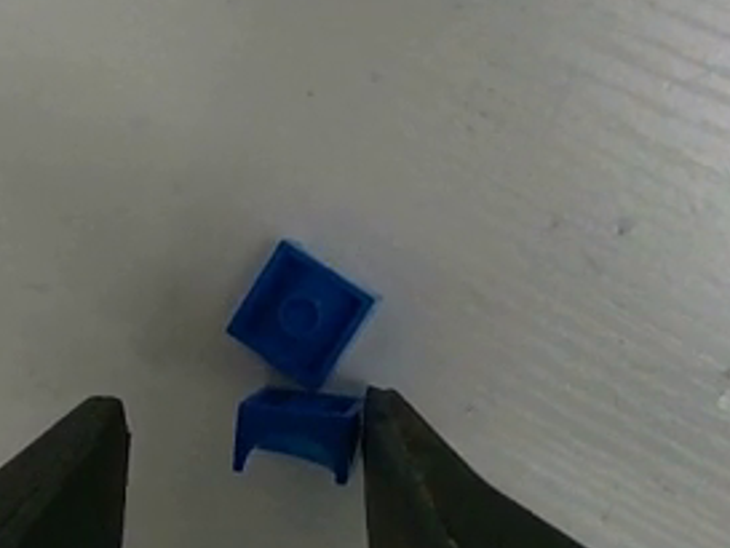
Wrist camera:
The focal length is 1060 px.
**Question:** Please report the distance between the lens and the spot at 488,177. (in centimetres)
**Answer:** 15.3

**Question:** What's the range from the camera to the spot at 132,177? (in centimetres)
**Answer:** 16.0

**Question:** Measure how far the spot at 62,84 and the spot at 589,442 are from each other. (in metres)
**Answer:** 0.095

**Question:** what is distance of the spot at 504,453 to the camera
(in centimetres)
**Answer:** 15.4

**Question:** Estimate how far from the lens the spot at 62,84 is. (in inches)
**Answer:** 6.3

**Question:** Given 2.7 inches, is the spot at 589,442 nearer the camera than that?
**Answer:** No.

